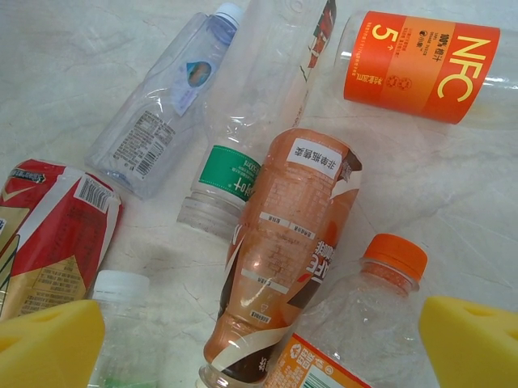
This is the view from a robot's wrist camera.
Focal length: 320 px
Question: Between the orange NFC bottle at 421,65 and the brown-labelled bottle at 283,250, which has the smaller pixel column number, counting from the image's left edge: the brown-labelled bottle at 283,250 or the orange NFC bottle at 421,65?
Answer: The brown-labelled bottle

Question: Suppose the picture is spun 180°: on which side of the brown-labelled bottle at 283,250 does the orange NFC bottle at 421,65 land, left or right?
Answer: Left

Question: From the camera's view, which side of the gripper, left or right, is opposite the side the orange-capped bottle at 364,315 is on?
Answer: Left

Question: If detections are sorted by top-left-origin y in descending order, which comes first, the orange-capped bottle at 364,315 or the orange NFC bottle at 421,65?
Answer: The orange-capped bottle

